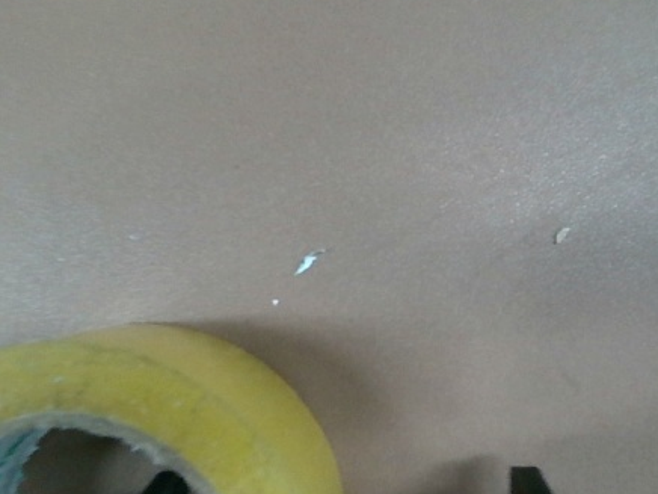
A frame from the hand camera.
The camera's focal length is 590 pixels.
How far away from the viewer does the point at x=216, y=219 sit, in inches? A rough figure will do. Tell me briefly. The camera is separated from the point at x=216, y=219 by 7 inches.
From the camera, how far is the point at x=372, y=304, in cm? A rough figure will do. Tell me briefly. Seen from the camera, the point at x=372, y=304 lies at a depth of 16 centimetres.
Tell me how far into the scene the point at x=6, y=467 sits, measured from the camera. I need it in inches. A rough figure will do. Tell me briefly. The estimated depth of the point at x=6, y=467 from the camera is 6 inches.
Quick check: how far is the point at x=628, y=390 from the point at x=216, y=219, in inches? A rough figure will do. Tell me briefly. Straight-line distance, the point at x=628, y=390 to the point at x=216, y=219: 5 inches.
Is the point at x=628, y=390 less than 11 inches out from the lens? Yes
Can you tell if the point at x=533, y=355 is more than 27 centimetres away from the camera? No
